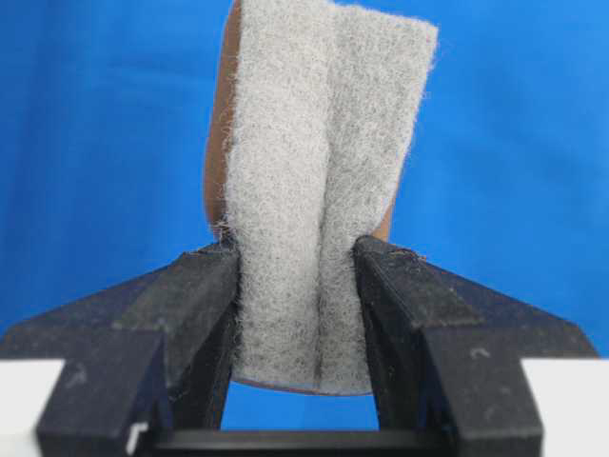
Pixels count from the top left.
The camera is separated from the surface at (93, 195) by 29.1 centimetres.
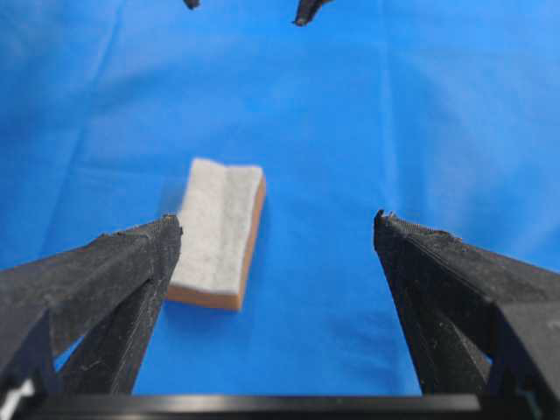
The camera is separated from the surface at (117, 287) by 11.9 centimetres.
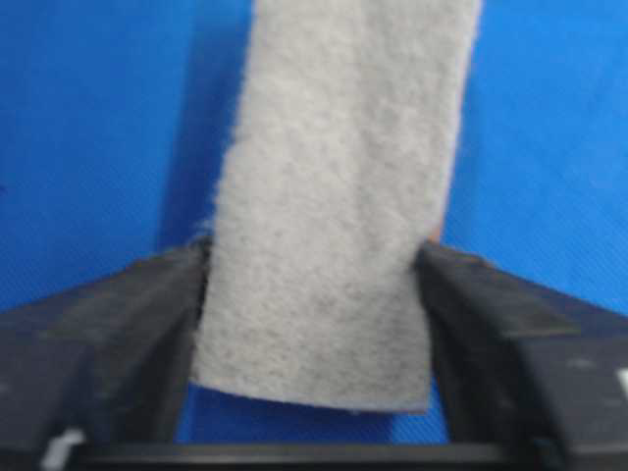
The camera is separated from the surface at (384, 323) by 12.3 centimetres.
